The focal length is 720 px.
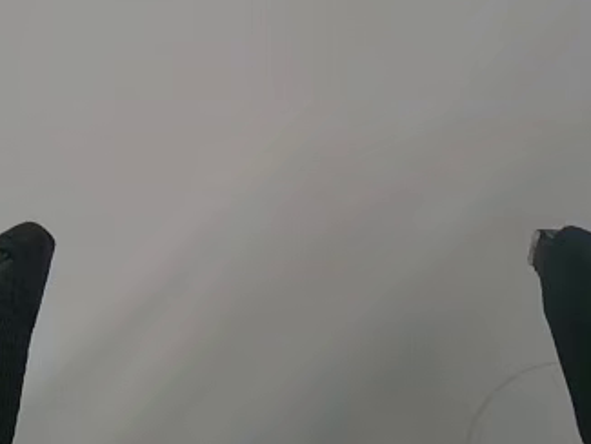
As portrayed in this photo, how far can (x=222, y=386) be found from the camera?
188 millimetres

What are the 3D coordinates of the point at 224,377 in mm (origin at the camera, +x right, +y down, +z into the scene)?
(-19, 41, 190)

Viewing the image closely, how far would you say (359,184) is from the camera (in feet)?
0.707

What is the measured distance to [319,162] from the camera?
0.722 feet

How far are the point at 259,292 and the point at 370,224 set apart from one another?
3.7 centimetres

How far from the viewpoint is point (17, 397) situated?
0.289ft

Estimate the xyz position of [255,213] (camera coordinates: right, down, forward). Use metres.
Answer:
(-0.012, -0.003, 0.213)

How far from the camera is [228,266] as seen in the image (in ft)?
0.674

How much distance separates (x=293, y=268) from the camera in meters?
0.204

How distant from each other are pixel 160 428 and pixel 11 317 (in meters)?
0.104

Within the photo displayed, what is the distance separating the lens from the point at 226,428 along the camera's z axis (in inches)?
7.16

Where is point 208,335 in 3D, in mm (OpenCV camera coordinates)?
(-24, 31, 196)

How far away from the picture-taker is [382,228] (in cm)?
20.7

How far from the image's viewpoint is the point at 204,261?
0.677ft
